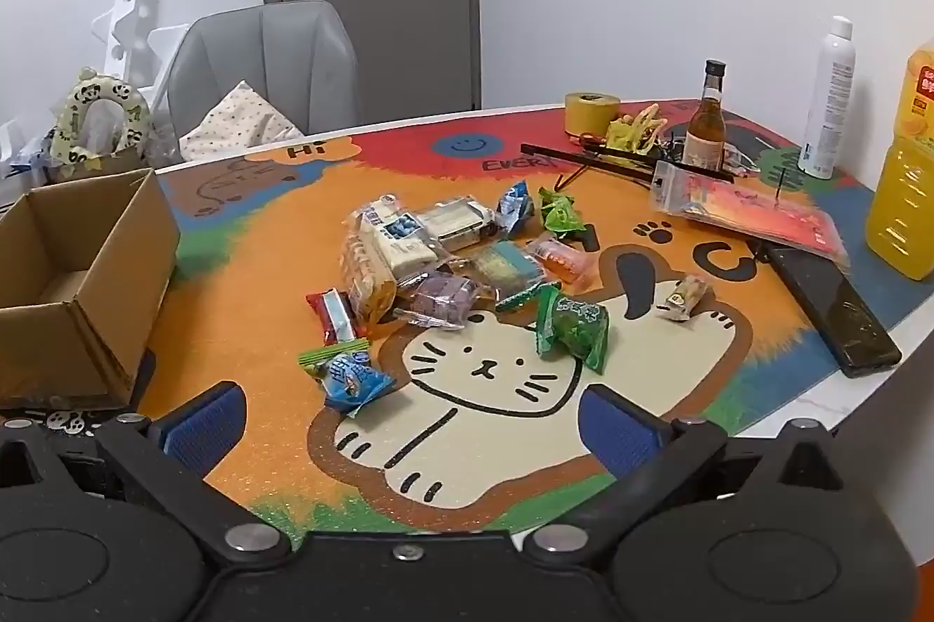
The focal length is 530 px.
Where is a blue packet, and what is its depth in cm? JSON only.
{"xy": [352, 381], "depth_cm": 31.7}
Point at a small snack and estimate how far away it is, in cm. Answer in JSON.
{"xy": [692, 289], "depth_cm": 37.6}
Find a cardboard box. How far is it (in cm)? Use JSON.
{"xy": [50, 308], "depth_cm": 27.0}
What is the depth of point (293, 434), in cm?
31.5
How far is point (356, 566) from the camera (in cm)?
5.3
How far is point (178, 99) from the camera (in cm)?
113.9
